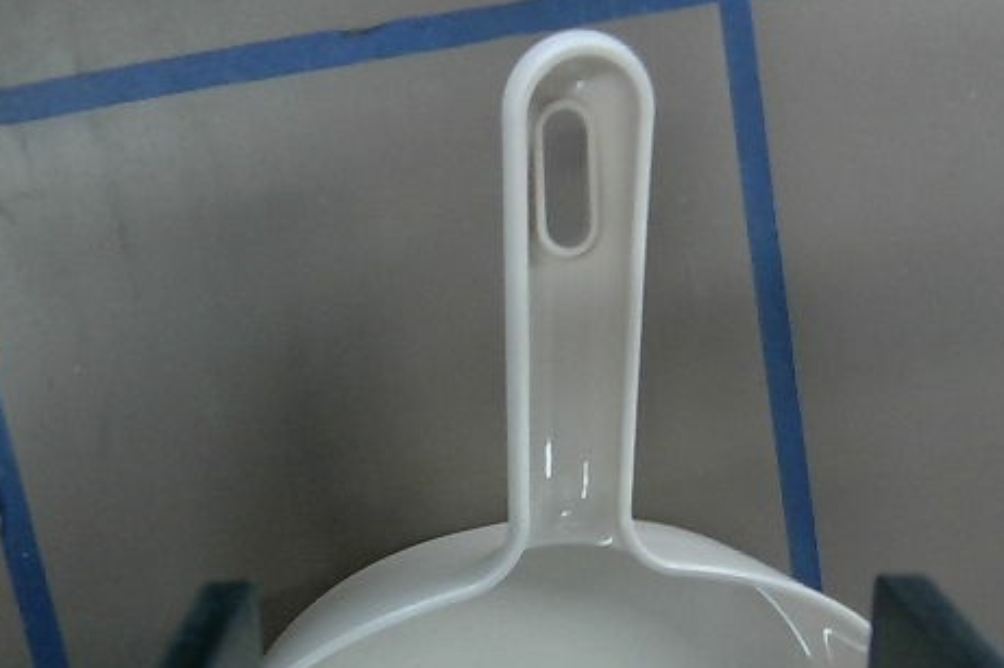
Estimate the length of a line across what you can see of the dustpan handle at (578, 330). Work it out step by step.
Real size ≈ 15.6 cm
Edge pixels: (578, 31), (578, 540)
Apparent size = 540 - 31 = 509 px
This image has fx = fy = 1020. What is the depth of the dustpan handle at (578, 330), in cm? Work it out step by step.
Distance = focal length × real size / apparent size = 1020 × 15.6 / 509 = 31.3 cm
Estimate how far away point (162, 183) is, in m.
0.292
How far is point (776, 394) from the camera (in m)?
0.324
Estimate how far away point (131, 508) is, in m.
0.304
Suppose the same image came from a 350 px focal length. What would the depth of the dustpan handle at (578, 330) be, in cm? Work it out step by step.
Distance = focal length × real size / apparent size = 350 × 15.6 / 509 = 10.7 cm
